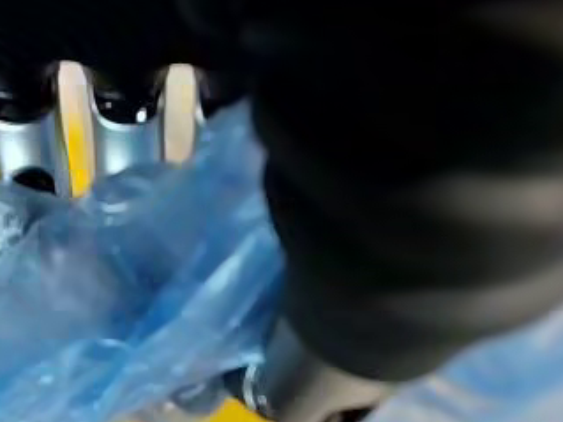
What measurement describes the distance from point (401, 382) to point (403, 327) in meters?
0.023

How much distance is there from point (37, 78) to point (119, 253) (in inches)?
1.49

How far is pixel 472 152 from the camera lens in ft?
0.171

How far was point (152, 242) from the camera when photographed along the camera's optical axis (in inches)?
4.44

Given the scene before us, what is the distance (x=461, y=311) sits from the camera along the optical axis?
0.215ft

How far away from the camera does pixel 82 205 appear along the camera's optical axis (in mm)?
121

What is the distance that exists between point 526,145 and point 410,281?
19mm

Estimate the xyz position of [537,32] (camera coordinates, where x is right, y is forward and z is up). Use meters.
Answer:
(0.019, 0.047, 0.013)

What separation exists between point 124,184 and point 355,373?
67 millimetres

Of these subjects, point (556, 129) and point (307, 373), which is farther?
point (307, 373)

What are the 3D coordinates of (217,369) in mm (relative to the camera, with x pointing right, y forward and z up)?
(-13, 106, -32)

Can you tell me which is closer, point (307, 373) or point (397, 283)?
point (397, 283)

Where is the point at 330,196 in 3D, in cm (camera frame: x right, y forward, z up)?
(0.5, 6.1, 0.1)

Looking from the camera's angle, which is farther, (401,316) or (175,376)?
(175,376)

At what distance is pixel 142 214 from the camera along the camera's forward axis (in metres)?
0.115

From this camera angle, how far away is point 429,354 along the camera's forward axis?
0.248 feet

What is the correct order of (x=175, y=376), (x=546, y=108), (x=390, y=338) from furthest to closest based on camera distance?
(x=175, y=376)
(x=390, y=338)
(x=546, y=108)

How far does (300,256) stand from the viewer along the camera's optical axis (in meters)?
0.070

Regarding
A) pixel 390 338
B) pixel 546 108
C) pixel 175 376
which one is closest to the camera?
pixel 546 108

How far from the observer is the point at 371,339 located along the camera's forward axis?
0.246ft

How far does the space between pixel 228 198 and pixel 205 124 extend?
0.018m

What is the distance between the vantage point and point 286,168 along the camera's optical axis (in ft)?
0.210
